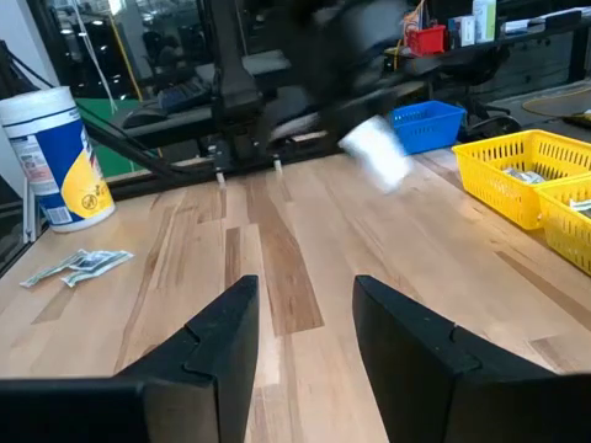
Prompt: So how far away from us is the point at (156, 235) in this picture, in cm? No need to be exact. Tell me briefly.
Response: The point at (156, 235) sits 56 centimetres from the camera.

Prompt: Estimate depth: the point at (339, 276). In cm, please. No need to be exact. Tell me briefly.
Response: The camera sees the point at (339, 276) at a depth of 40 centimetres.

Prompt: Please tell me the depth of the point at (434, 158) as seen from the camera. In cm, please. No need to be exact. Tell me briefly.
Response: The camera is separated from the point at (434, 158) by 65 centimetres.

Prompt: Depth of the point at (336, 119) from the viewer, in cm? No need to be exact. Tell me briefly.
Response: Relative to the camera, the point at (336, 119) sits at a depth of 34 centimetres.

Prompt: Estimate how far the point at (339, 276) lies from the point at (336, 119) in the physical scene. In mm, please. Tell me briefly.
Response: The point at (339, 276) lies at a distance from the point at (336, 119) of about 153 millimetres.

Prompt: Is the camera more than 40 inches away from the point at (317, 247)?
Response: no

